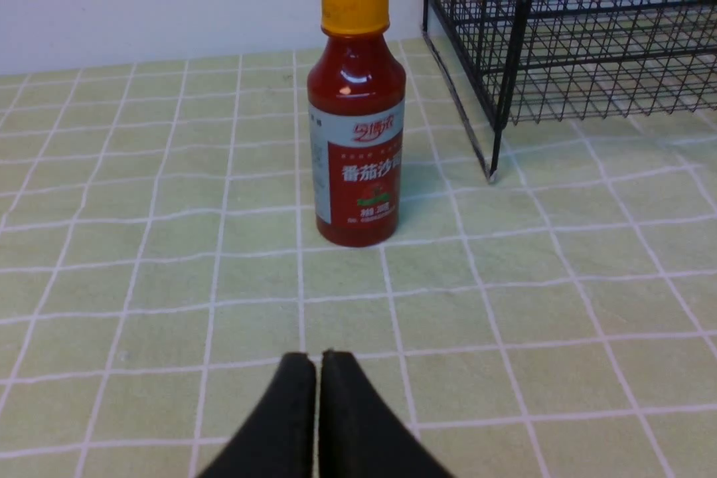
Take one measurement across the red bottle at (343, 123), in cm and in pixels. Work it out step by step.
Real span ≈ 4.9 cm
Edge pixels: (310, 123), (403, 123)
Span in the image = 403 − 310 = 93 px
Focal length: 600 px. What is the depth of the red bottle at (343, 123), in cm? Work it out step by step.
Depth = focal length × real span / span in the image = 600 × 4.9 / 93 = 31.6 cm
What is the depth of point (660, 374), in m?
0.276
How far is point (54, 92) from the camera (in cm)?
52.6
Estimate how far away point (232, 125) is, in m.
0.466
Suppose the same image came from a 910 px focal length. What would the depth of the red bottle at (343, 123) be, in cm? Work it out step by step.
Depth = focal length × real span / span in the image = 910 × 4.9 / 93 = 47.9 cm
